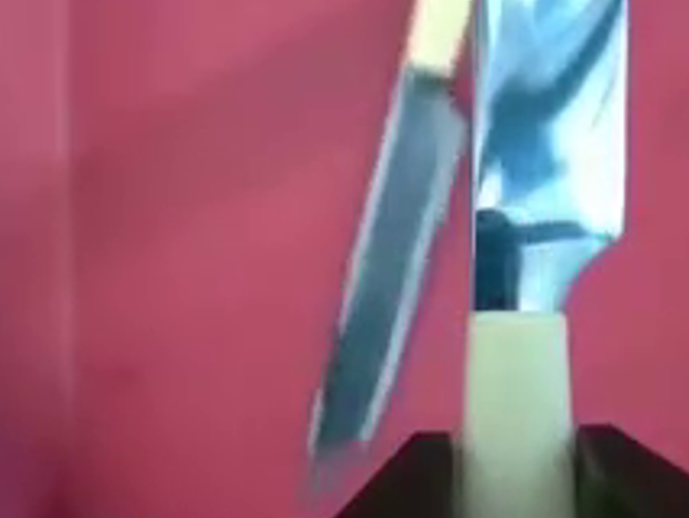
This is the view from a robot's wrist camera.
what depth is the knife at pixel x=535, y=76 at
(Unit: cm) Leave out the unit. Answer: 10.1
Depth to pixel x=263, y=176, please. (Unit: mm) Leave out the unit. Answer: 245
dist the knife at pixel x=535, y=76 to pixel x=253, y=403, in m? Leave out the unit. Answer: 0.176
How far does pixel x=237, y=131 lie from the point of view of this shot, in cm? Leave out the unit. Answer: 24.3
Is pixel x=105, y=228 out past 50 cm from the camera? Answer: No
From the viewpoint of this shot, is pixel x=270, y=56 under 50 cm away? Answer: Yes
